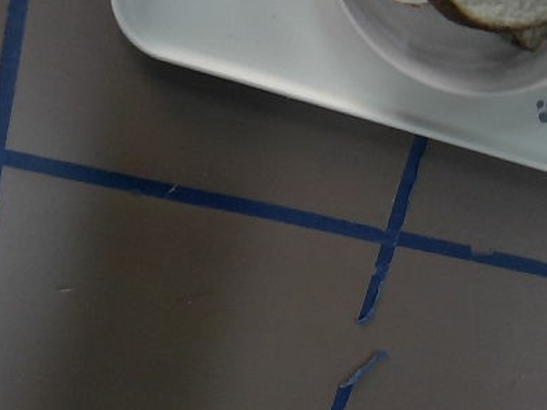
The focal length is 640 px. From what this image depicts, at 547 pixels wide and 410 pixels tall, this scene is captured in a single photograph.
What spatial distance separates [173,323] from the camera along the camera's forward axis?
1.291 ft

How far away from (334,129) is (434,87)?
0.211 ft

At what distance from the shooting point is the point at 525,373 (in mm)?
444

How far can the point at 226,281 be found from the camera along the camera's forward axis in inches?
15.46

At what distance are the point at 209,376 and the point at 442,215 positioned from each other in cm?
17.8

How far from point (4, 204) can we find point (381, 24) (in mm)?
239

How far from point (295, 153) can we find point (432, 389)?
0.613 ft

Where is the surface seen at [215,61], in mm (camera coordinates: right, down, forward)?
(-33, -80, 362)

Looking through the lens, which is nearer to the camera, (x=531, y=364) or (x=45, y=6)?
(x=45, y=6)

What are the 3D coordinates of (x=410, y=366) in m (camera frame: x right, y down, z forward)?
(0.090, 0.106, 0.424)

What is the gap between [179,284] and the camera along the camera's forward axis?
0.389m

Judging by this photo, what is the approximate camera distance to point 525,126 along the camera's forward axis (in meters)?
0.405

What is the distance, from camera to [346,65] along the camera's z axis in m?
0.377

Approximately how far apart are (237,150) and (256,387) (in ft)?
0.503

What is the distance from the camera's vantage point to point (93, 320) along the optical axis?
38.6 cm

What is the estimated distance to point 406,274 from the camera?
410 mm

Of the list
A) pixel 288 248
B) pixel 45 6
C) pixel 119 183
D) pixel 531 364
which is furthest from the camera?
pixel 531 364

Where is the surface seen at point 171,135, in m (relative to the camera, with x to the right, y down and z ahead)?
(-0.059, -0.040, 0.370)

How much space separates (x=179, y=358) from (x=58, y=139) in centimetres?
15.3

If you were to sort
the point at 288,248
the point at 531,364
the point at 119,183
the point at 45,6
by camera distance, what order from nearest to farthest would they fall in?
the point at 45,6, the point at 119,183, the point at 288,248, the point at 531,364

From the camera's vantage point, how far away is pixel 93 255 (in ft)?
1.236

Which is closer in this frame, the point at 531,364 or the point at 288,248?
the point at 288,248
